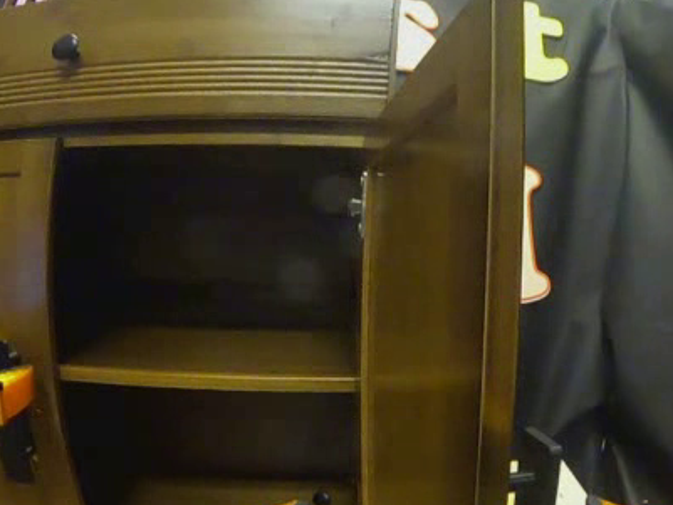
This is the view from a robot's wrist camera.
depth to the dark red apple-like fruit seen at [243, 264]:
not found
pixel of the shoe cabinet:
[161, 54]
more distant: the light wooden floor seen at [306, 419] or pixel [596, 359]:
not in the image
